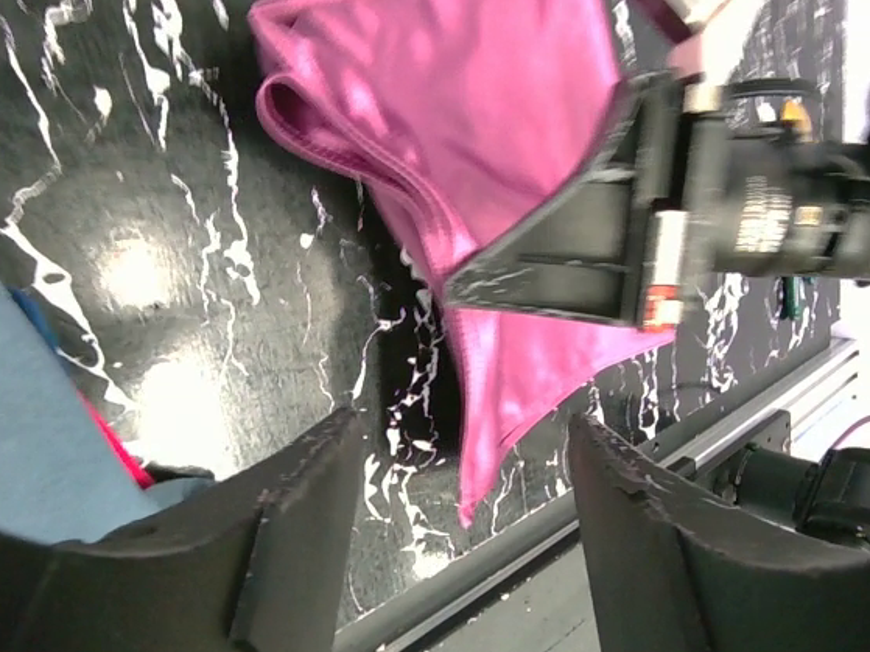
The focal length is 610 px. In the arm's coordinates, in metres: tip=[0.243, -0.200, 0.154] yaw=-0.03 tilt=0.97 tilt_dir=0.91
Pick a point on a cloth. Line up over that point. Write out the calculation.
Cloth: at (449, 86)
Going straight down, the gripper lands at: (244, 352)
Gap right in the image ≈ 0.105 m
Gap up in the image ≈ 0.128 m
Image right, in the arm's axes = (cos(yaw), sin(yaw)) = (cos(-0.03), sin(-0.03)) = (1.000, -0.030)
Image up, in the arm's axes = (-sin(yaw), cos(yaw)) = (0.030, 1.000)
Move = gap right × image right + gap up × image up = 0.105 × (1.000, -0.030) + 0.128 × (0.030, 1.000) = (0.109, 0.125) m
Target = tip + move = (0.243, -0.200) + (0.109, 0.125) = (0.352, -0.075) m
Length of the move = √(0.109² + 0.125²) = 0.166 m
Lined up to begin with (within 0.02 m)? 0.166 ≥ 0.02, so no
